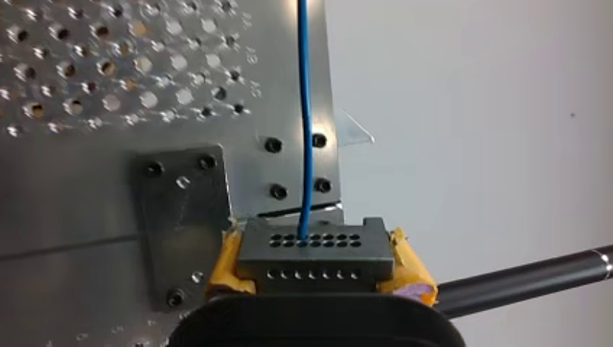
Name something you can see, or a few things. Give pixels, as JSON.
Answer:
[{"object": "dark grey connector", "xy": [317, 246]}]

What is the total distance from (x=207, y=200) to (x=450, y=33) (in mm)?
225

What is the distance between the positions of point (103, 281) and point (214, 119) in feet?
0.38

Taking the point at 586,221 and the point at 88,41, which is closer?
the point at 88,41

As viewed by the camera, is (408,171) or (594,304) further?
(594,304)

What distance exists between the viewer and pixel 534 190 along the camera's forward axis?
384mm

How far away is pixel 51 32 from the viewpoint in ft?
0.77

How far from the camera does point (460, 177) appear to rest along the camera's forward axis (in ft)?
1.18

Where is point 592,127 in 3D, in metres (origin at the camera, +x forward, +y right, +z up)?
(0.392, 0.255, 0.052)

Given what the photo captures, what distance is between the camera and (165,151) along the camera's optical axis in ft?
0.84

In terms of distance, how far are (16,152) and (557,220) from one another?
0.42 metres

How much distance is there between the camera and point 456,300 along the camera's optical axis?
36.6 cm

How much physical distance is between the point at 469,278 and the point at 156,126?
11.20 inches

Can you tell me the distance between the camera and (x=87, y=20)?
23.9cm

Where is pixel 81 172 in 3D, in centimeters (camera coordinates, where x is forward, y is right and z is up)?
(24.8, -12.9, 0.7)

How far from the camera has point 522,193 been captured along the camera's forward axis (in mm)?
381

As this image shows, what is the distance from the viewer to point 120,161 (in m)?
0.25

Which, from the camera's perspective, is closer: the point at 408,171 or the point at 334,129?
the point at 334,129
